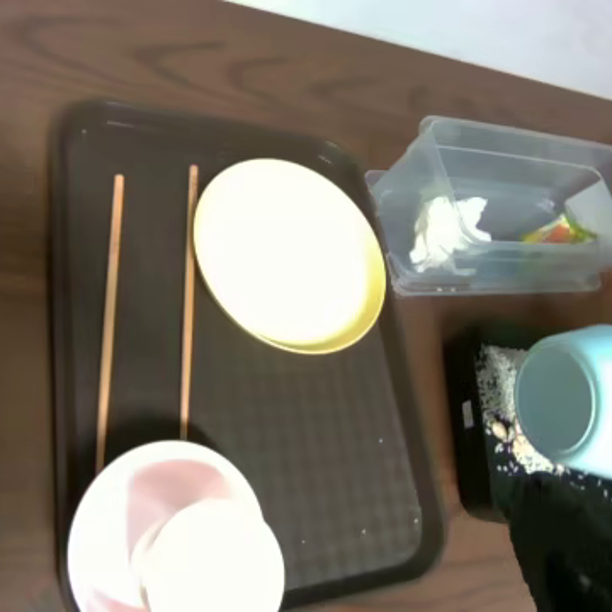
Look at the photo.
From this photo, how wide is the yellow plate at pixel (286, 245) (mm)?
Best guess: 184 millimeters.
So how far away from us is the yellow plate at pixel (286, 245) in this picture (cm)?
Looks like 49.4 centimeters.
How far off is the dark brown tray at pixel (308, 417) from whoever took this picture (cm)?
It's about 44.5 centimeters away.
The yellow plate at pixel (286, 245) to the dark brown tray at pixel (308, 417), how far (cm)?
About 15.2 centimeters.
